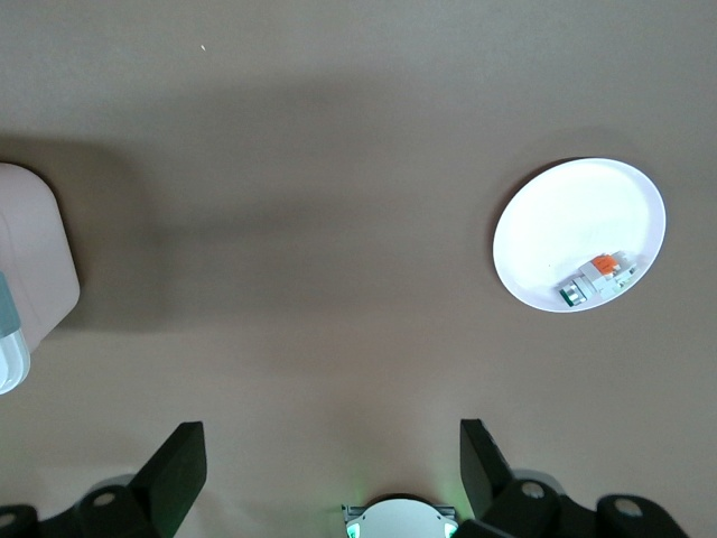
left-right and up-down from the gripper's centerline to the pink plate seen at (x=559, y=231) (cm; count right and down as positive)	(24.1, -6.6)
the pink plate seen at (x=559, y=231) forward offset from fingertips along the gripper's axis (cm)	33.7
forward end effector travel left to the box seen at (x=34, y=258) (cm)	29.7
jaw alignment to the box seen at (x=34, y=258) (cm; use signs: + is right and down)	(-33.0, -3.9)
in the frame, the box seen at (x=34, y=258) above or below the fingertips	above
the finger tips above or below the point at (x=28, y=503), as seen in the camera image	above
